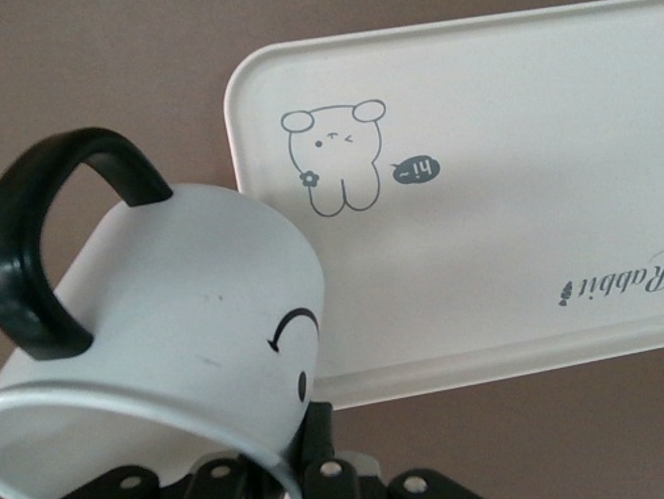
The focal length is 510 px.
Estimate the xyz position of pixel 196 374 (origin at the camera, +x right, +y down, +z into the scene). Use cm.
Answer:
(-3.0, 2.8, 11.3)

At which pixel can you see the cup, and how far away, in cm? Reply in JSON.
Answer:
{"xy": [168, 338], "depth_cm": 11.5}

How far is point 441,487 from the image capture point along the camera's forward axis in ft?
0.362

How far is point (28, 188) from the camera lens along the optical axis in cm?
9.8

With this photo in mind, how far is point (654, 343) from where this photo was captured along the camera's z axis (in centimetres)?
33.8

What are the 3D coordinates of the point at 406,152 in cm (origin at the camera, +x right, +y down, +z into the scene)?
(4.3, -5.6, 29.4)

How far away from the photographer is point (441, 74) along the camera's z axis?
28.5 centimetres

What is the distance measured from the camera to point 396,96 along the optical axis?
28.5cm

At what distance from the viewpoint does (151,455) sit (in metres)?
0.159

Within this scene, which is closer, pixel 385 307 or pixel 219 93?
pixel 219 93

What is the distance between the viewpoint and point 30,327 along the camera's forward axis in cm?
9.8

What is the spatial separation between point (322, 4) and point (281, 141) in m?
0.076

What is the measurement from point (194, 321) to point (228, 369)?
0.014 metres

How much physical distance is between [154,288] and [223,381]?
0.029m

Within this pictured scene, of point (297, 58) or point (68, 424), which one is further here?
point (297, 58)

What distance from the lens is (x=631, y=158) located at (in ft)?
1.017

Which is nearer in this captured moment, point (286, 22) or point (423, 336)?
point (286, 22)

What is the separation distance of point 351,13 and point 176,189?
0.171 meters
